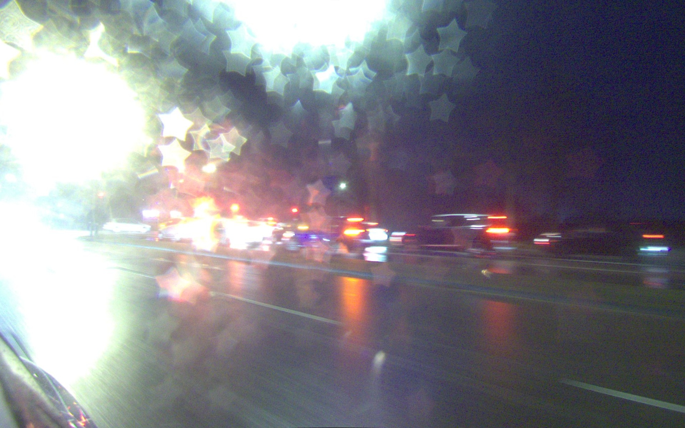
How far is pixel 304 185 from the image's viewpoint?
4816cm

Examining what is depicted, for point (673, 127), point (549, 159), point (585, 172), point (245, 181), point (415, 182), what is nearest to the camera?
point (673, 127)

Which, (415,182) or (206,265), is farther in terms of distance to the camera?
(415,182)

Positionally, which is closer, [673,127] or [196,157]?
[673,127]

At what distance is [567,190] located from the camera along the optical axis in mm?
27997

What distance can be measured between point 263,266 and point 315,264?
1604mm

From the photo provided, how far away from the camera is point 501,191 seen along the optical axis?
2975 inches

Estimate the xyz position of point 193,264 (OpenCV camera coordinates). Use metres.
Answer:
(-4.66, 1.63, 11.50)

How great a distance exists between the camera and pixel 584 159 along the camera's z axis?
93.8ft

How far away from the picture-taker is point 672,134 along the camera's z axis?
23029 mm

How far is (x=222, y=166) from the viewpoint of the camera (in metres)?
42.0

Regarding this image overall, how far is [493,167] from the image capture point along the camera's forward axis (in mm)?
22617

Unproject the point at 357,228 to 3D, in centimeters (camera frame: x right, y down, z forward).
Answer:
(77, 58, 1378)

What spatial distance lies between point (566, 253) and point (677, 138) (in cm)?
1606

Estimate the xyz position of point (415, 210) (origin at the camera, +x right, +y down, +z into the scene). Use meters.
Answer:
(13.15, -0.43, 59.80)

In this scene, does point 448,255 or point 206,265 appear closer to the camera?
point 206,265

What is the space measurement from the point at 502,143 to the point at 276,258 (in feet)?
52.1

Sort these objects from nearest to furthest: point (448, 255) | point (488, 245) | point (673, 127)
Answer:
point (488, 245), point (448, 255), point (673, 127)

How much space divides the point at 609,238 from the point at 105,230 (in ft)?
145

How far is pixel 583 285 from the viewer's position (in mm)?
6772

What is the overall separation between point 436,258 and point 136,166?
82.5 feet

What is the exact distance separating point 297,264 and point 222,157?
34.4 meters

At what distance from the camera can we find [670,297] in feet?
19.4
